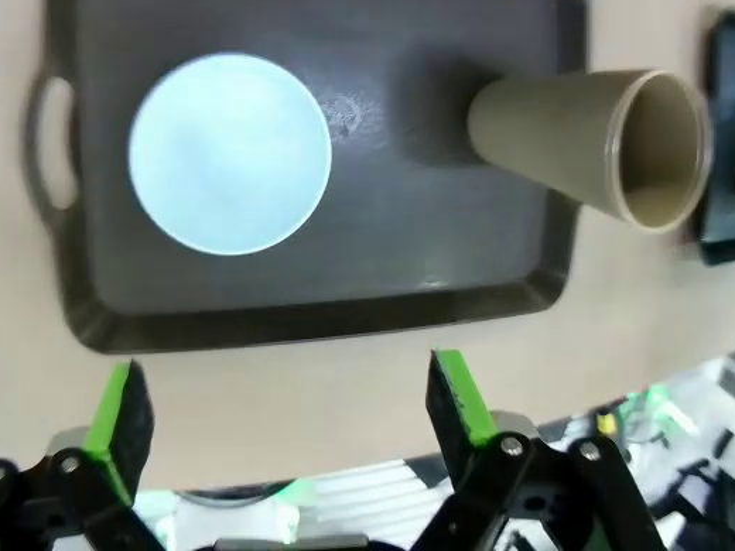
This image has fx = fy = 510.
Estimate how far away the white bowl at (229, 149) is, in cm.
29.7
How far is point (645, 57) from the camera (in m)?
0.399
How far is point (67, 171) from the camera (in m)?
0.310
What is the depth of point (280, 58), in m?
0.328
